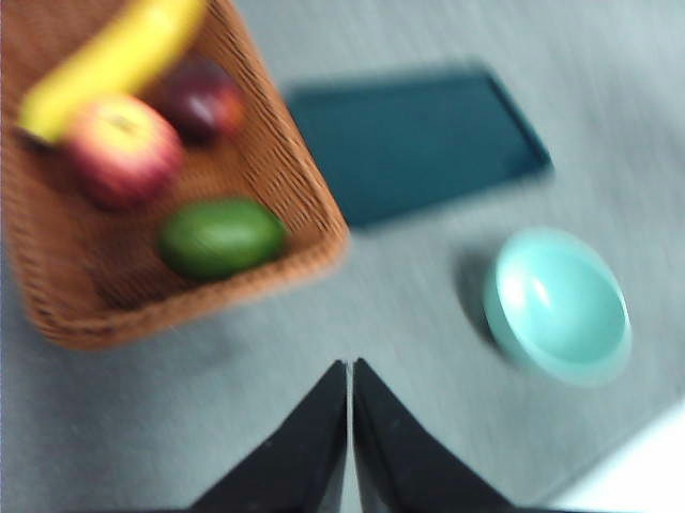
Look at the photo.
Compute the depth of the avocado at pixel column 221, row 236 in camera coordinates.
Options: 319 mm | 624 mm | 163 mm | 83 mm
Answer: 319 mm
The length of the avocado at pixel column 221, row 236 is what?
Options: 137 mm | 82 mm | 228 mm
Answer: 82 mm
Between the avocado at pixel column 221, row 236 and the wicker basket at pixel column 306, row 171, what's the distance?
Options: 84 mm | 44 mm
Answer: 84 mm
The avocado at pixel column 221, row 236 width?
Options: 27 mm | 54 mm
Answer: 54 mm
